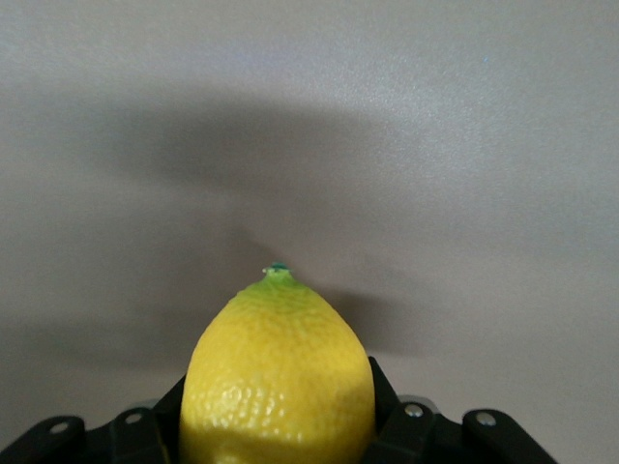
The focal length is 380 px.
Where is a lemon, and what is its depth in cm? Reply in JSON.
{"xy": [278, 391], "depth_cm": 10.0}
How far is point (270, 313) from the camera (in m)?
0.115
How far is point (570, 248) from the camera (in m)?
0.165
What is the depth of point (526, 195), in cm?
16.0
